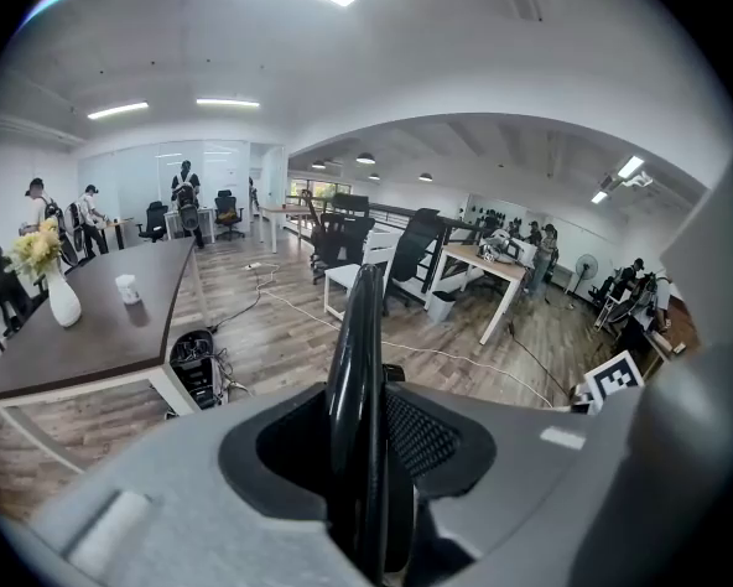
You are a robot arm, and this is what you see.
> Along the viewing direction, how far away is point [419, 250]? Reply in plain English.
Point [419, 250] sits 192.8 cm from the camera.
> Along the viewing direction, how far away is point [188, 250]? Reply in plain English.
Point [188, 250] sits 76.7 cm from the camera.
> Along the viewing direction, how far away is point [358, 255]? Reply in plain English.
Point [358, 255] sits 201.7 cm from the camera.
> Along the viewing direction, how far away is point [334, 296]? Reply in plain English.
Point [334, 296] sits 211.1 cm from the camera.
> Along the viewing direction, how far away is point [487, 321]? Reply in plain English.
Point [487, 321] sits 215.7 cm from the camera.
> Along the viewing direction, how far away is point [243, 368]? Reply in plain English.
Point [243, 368] sits 107.2 cm from the camera.
